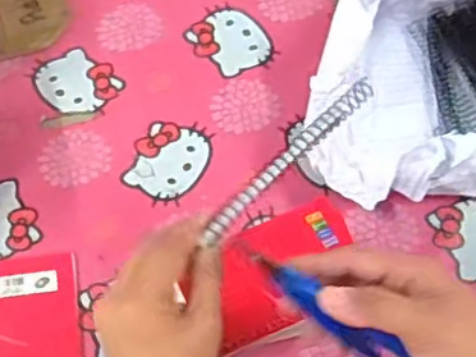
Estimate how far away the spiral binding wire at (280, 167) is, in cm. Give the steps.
Endpoints: (201, 243), (368, 81)
True size ~ 14.1 cm
Size in pixels = sqrt((368 - 201)**2 + (243 - 81)**2) = 233 px
Focal length ~ 720 px
Depth = focal length * true size / size in pixels = 720 * 14.1 / 233 = 43.6 cm
